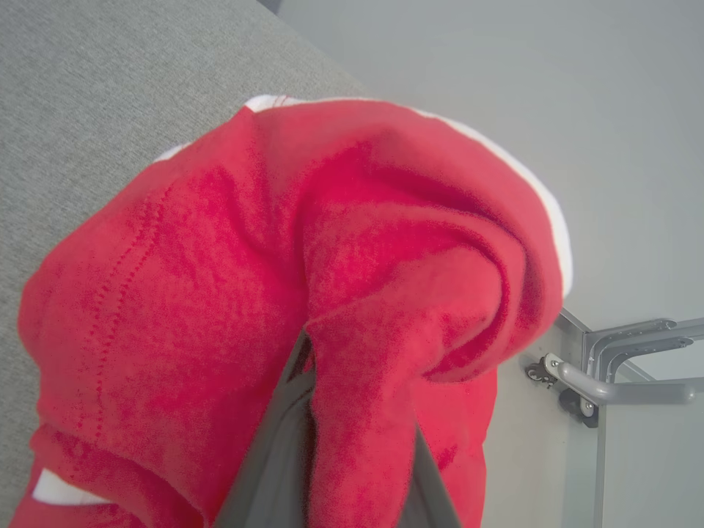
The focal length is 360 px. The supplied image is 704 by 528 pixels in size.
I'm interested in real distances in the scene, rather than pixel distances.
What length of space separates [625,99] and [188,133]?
49.5 cm

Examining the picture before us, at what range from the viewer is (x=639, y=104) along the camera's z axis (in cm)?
44.5

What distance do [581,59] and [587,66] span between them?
0.035ft

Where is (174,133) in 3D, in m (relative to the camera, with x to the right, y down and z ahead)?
(-0.100, -0.073, 0.201)

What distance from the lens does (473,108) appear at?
51.8 centimetres

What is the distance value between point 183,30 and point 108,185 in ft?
0.459

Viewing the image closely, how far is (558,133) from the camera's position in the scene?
0.502 m

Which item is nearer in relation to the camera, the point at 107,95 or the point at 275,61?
the point at 107,95

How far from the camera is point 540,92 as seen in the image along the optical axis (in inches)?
18.71

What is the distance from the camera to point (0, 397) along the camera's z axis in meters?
0.116

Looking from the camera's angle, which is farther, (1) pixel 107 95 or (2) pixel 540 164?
(2) pixel 540 164

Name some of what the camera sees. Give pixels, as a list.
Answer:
- garment [171,293]

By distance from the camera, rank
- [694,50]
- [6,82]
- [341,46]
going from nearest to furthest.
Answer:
[6,82] < [694,50] < [341,46]

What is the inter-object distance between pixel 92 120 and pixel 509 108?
19.17 inches

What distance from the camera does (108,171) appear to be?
0.172 m

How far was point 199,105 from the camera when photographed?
0.219 metres

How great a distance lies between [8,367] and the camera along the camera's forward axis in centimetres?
12.1

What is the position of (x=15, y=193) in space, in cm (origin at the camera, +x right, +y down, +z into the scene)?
(-14.5, -3.1, 14.7)
